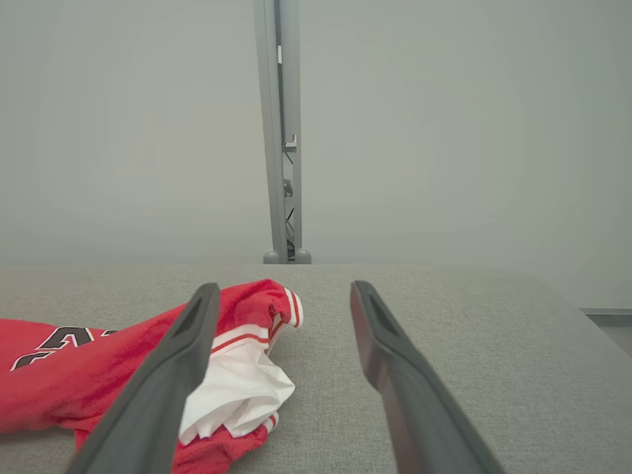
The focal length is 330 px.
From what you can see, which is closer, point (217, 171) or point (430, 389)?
point (430, 389)

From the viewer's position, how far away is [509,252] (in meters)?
0.79

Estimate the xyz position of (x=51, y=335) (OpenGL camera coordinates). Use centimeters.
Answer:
(-27.7, -10.2, -30.3)

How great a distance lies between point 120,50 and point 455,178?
0.69 m

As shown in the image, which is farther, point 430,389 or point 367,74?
point 367,74

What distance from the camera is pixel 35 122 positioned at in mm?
618

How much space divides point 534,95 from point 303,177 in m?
0.45

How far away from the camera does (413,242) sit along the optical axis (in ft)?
2.54

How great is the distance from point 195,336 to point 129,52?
0.70 m

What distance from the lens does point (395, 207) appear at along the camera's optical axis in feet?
2.42

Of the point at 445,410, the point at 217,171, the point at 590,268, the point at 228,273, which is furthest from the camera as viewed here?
the point at 590,268

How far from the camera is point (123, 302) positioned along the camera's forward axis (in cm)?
37.4

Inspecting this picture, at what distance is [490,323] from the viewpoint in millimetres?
366

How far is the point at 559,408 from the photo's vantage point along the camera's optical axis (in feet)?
0.89

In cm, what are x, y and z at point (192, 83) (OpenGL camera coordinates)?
(-23.3, 28.9, -61.2)

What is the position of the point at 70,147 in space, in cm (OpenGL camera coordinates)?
(-51.7, 19.1, -64.5)

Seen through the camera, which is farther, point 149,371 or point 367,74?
point 367,74

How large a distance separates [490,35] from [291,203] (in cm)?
46.2

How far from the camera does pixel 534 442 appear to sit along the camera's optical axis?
0.799ft

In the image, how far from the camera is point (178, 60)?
1.950 ft

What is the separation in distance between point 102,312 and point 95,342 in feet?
0.48

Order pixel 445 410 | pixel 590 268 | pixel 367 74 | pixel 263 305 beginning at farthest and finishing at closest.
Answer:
pixel 590 268, pixel 367 74, pixel 263 305, pixel 445 410

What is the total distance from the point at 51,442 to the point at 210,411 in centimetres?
14.6
